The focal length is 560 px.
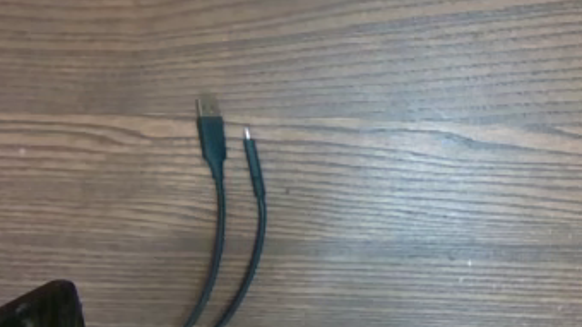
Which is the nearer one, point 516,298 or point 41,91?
point 516,298

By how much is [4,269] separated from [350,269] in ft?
0.65

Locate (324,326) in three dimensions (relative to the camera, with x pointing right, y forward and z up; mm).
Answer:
(20, 330, -94)

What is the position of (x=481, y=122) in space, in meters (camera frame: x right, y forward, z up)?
(0.119, 0.335, 0.026)

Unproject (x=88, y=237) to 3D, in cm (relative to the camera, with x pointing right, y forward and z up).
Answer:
(-11.6, 34.4, -4.2)

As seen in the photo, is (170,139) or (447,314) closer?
(447,314)

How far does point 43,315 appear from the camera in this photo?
0.09 metres

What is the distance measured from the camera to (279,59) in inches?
13.69

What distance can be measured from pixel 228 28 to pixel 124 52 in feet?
0.21

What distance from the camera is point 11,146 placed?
0.35 m

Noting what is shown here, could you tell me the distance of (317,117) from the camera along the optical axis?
1.123 ft

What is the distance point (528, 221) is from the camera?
0.33 metres

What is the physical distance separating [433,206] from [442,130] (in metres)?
0.05

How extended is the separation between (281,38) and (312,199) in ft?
0.34

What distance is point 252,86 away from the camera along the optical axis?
34.7 cm

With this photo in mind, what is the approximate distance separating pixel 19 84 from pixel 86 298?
135 millimetres

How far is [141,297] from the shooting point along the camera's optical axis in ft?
1.11

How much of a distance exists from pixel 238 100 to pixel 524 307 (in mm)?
212

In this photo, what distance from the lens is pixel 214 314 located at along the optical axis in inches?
13.18

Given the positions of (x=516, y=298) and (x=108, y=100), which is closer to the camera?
(x=516, y=298)

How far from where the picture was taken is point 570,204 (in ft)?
1.07
